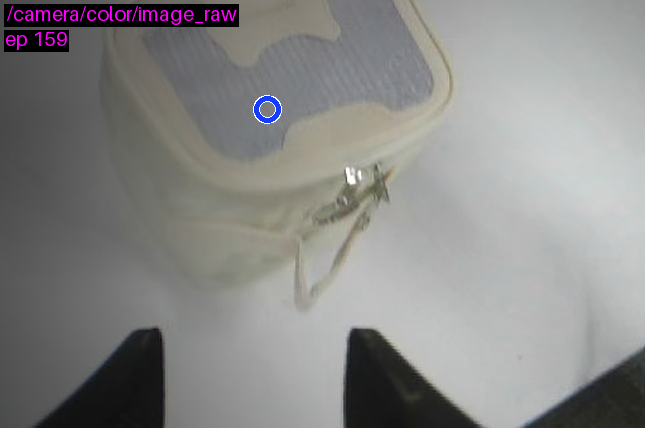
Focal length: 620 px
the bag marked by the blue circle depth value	33.5 cm
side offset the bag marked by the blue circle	Right: 1.0 cm
